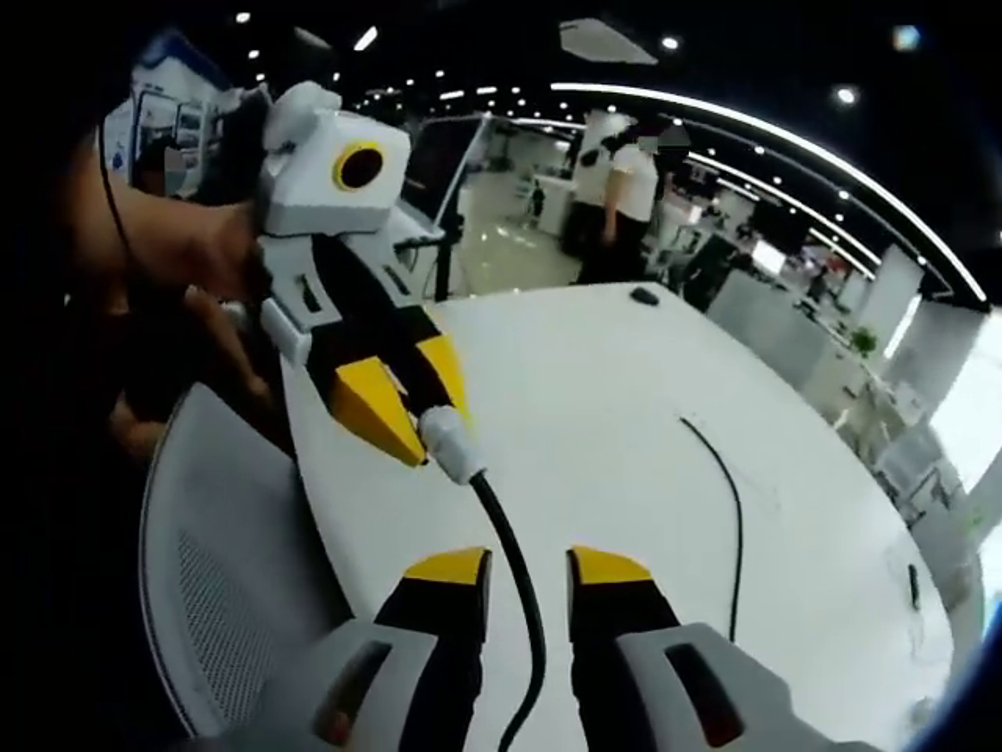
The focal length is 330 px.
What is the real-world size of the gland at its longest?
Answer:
Maybe 32 mm.
